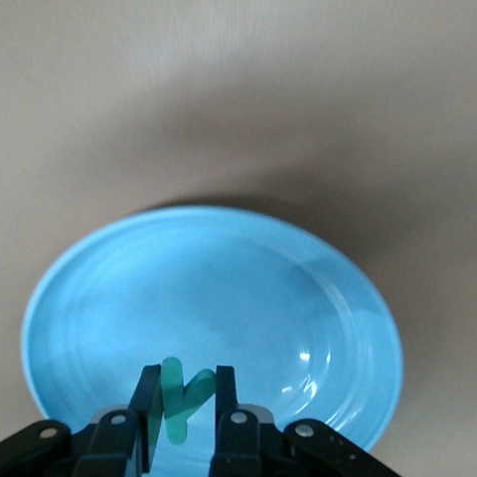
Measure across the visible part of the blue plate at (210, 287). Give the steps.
Actual size ~ 18.1 cm
Edges: (25, 311), (397, 335)
Apparent size = sqrt((397 - 25)**2 + (335 - 311)**2) = 373 px
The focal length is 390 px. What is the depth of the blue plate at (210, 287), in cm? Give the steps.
Distance = focal length * actual size / apparent size = 390 * 18.1 / 373 = 18.9 cm
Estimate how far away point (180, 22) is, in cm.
16.1
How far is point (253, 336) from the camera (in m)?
0.209
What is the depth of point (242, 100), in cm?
17.1
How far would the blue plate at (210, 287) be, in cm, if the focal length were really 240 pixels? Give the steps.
Distance = focal length * actual size / apparent size = 240 * 18.1 / 373 = 11.6 cm
